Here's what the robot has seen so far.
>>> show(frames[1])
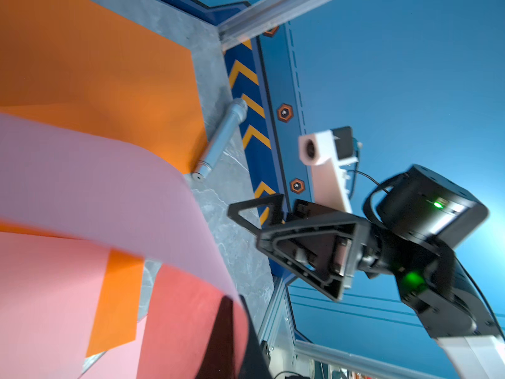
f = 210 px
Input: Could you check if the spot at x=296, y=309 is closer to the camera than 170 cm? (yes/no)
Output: yes
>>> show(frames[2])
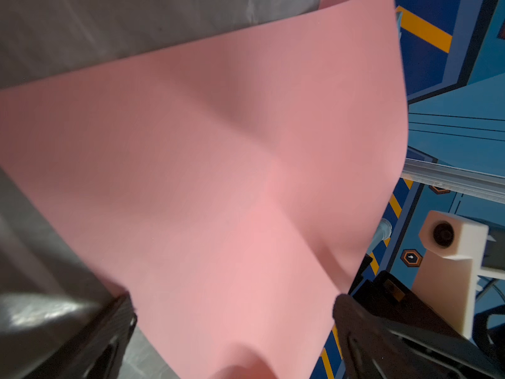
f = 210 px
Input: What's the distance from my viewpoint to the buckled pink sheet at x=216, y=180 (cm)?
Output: 10.3 cm
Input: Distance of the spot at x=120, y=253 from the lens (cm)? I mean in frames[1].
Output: 24.4 cm
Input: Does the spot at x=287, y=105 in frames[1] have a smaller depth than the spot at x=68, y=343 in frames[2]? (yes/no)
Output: no
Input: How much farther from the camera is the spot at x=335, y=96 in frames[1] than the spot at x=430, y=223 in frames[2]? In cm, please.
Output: 32.6 cm
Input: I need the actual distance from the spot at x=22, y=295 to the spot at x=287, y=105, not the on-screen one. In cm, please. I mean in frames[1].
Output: 57.5 cm
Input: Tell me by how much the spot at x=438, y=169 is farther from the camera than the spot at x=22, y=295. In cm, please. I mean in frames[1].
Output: 33.8 cm
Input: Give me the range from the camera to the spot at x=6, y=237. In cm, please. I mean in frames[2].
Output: 5.5 cm
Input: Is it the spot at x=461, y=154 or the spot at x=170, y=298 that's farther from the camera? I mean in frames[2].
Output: the spot at x=461, y=154
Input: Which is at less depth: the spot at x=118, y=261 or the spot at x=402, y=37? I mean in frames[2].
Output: the spot at x=118, y=261
